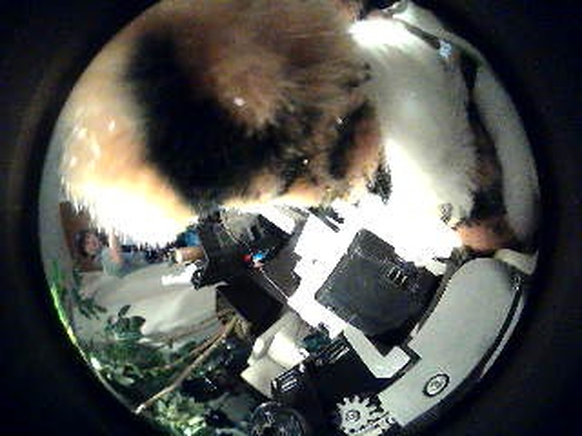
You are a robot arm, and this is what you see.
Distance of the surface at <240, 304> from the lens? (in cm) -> around 120.3 cm
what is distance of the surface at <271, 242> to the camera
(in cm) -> around 106.5 cm
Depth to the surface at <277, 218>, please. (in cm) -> around 71.1 cm
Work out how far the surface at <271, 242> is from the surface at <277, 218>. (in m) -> around 0.414 m
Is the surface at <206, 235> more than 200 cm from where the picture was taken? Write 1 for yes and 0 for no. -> 0
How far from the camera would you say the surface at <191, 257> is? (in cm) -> around 59.9 cm
